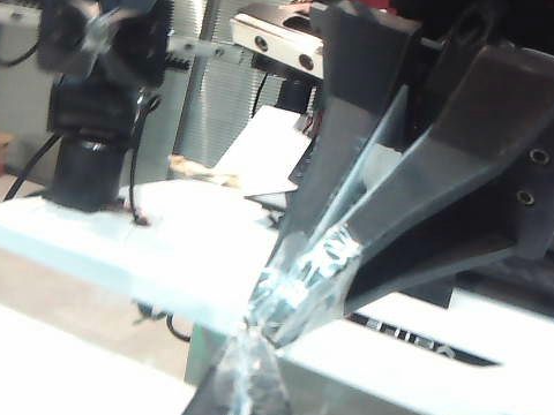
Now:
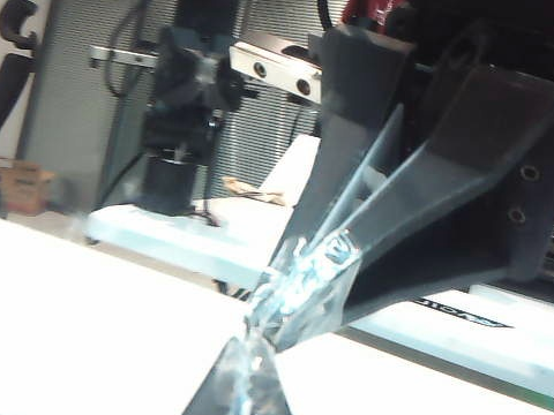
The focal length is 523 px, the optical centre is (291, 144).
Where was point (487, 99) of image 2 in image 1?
moved
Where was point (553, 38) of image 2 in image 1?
moved
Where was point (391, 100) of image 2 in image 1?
moved
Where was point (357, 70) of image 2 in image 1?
moved
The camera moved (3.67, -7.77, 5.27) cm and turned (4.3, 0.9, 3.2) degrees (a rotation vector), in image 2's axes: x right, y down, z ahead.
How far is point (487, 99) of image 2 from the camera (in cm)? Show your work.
In image 1: it moved, so can't triangulate
Depth by eye ≈ 12.4 cm
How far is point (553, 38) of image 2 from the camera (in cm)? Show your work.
In image 1: it moved, so can't triangulate
Depth by eye ≈ 14.1 cm
